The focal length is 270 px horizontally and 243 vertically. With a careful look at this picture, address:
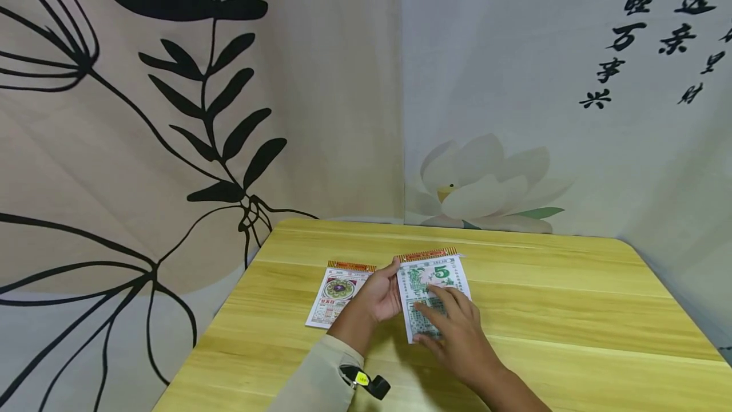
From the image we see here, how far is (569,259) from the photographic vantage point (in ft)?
2.248

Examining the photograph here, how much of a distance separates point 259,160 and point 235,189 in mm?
100

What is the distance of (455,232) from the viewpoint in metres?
0.805

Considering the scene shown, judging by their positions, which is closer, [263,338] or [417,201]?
[263,338]

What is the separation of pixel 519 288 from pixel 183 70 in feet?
2.770

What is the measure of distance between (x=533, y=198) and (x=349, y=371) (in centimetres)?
60.9

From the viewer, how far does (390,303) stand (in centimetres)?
49.3

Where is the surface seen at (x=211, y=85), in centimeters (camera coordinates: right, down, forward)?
(-31.0, -26.2, 53.3)

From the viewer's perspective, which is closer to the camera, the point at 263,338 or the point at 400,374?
the point at 400,374

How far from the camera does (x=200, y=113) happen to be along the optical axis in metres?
0.544

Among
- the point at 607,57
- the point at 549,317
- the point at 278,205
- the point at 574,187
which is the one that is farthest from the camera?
the point at 278,205

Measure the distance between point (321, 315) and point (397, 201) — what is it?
0.376 meters

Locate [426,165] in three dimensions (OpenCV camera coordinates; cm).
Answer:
(13.8, -11.2, 67.9)

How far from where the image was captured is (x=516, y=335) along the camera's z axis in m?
0.537

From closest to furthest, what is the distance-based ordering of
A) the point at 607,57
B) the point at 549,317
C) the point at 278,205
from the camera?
the point at 607,57 → the point at 549,317 → the point at 278,205

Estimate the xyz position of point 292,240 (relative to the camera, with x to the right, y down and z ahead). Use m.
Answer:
(-0.226, 0.108, 0.789)

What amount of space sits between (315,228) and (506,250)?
0.545 metres

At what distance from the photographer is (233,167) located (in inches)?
25.31

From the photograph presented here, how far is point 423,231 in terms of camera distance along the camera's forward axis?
817 mm

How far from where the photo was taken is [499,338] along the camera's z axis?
0.535 meters

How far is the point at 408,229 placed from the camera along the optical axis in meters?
0.823

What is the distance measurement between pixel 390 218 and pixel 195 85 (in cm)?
57.6

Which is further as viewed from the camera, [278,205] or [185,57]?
[278,205]
